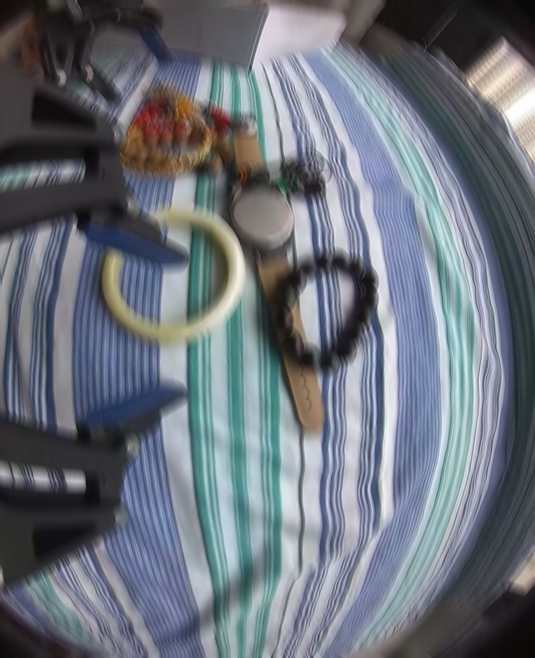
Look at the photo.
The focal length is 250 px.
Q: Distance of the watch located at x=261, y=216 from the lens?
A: roughly 13.6 cm
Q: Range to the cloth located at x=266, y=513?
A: roughly 11.9 cm
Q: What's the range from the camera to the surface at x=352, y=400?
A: roughly 14.0 cm
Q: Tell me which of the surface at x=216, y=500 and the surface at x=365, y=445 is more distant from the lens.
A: the surface at x=365, y=445
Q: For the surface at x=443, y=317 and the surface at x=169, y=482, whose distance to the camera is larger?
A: the surface at x=443, y=317
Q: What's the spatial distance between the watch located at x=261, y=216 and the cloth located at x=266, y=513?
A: roughly 17.5 cm
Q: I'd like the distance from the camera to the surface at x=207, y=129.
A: roughly 13.4 cm
